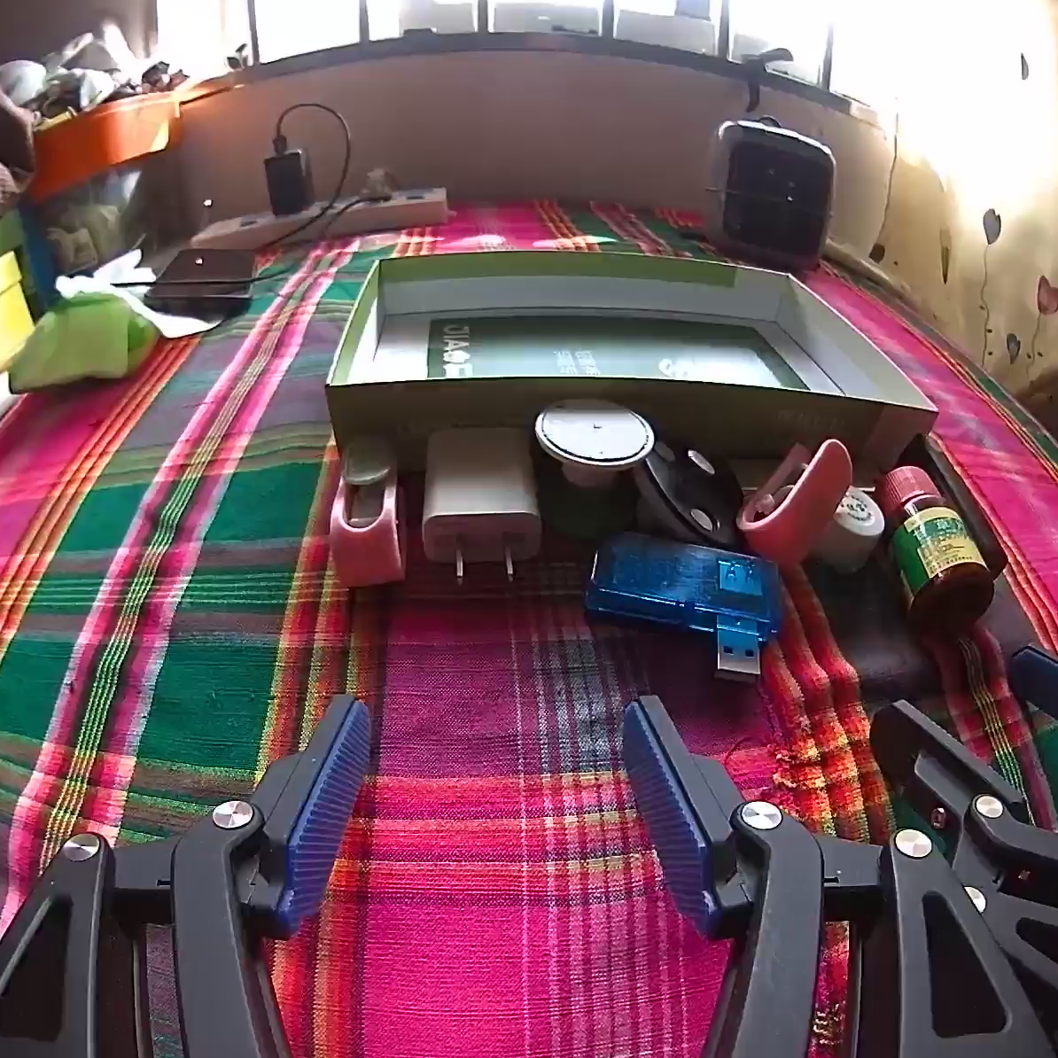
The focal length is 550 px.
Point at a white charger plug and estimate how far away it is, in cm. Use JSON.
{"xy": [481, 507], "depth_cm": 14.7}
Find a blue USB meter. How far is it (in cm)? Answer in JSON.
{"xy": [683, 587], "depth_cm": 13.6}
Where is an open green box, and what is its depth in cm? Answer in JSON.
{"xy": [467, 406], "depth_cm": 16.5}
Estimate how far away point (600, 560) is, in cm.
14.1
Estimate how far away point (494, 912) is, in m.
0.10
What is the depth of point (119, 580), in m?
0.16
